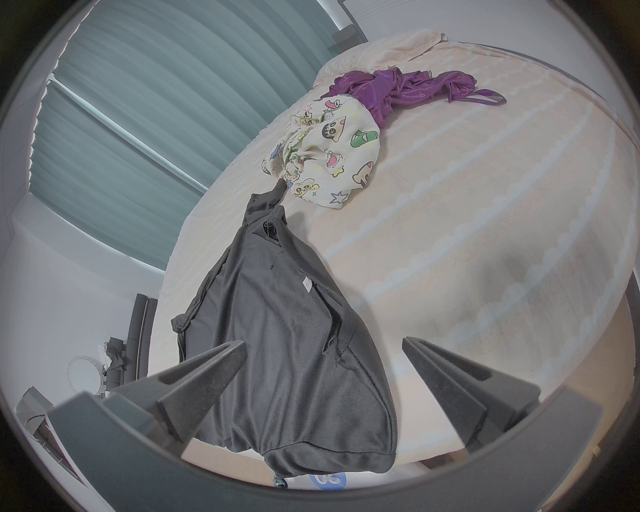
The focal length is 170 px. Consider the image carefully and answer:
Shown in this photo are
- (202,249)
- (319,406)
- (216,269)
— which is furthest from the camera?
(202,249)

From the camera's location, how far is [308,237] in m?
0.266

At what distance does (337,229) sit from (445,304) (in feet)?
0.529

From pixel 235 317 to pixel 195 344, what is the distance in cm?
20.3

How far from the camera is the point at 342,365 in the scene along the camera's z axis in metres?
0.136

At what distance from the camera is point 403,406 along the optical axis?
0.373 feet

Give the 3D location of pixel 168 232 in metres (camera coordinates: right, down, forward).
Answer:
(-1.805, -0.287, 1.651)

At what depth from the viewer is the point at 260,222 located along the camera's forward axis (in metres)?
0.319

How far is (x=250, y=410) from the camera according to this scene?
0.183 metres

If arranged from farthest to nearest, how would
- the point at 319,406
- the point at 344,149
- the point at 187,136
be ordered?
1. the point at 187,136
2. the point at 344,149
3. the point at 319,406

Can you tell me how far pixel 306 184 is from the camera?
27.8 centimetres

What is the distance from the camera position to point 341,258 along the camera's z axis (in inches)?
8.57

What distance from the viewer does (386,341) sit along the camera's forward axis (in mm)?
149

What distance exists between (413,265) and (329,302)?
9.9 centimetres

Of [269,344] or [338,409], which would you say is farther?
[269,344]

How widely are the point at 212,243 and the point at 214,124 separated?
4.118 ft

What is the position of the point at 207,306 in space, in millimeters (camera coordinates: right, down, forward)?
(-283, 126, 381)

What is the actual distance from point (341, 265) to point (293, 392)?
0.163 meters

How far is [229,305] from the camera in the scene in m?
0.307

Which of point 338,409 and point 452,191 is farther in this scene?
point 452,191

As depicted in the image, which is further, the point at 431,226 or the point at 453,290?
the point at 431,226

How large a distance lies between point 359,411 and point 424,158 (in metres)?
0.315

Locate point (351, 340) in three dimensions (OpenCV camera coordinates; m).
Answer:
(0.028, 0.072, 0.140)
